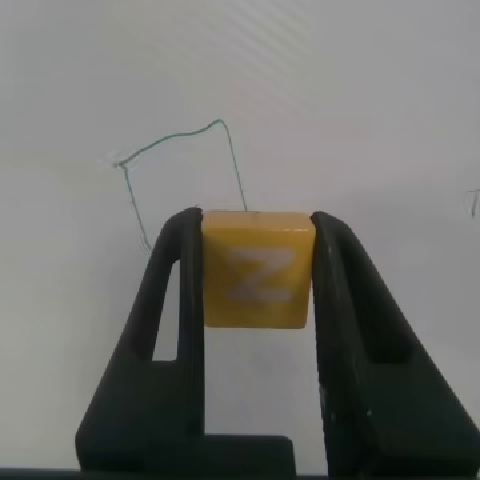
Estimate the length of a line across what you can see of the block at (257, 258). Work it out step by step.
Actual size ~ 3.3 cm
Edges: (256, 326), (259, 212)
Apparent size = sqrt((259 - 256)**2 + (326 - 212)**2) = 114 px
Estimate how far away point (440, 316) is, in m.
0.23
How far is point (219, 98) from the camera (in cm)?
18.0
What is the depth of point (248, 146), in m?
0.19
